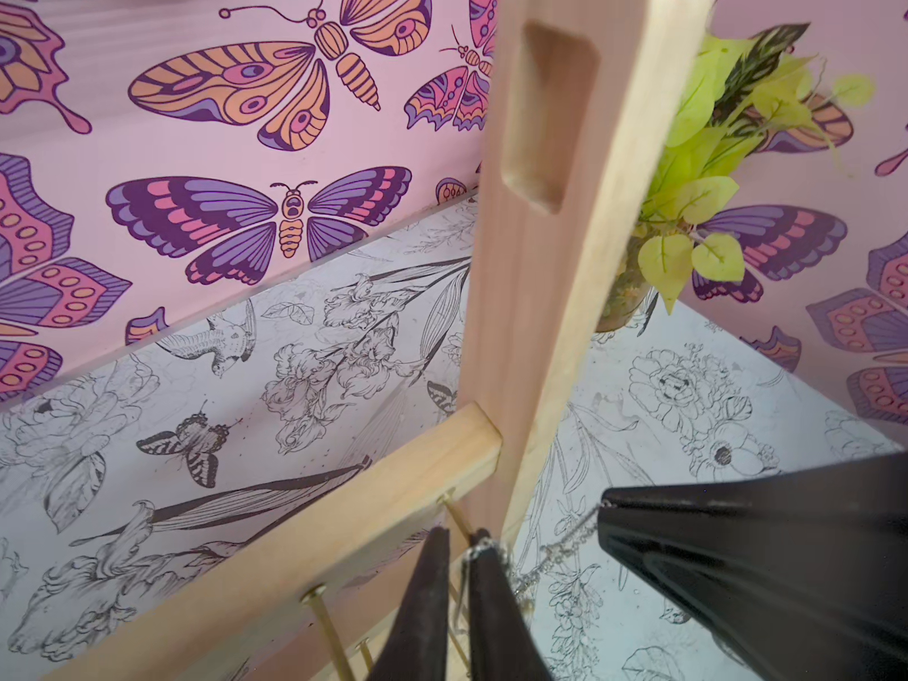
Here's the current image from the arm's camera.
**Compared with the jaws, is the crossbar at pixel <288, 560> on the left or the right?**
left

**the depth at the crossbar at pixel <288, 560>?**
roughly 9.0 cm

